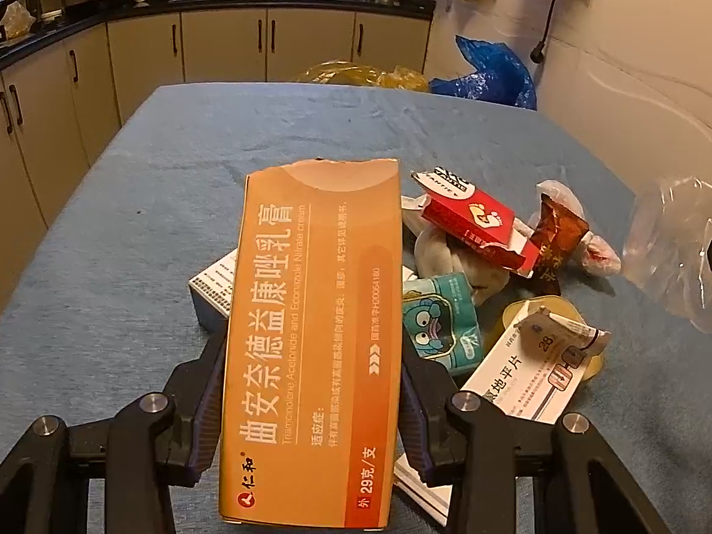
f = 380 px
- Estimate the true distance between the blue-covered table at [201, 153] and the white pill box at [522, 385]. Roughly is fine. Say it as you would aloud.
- Thirty-five centimetres.
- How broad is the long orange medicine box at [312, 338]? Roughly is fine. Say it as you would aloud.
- Four centimetres.
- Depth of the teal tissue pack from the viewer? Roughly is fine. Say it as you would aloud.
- Nineteen centimetres.
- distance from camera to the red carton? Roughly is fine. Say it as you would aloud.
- Twenty centimetres.
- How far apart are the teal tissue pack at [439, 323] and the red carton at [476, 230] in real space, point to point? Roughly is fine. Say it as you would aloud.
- Six centimetres.
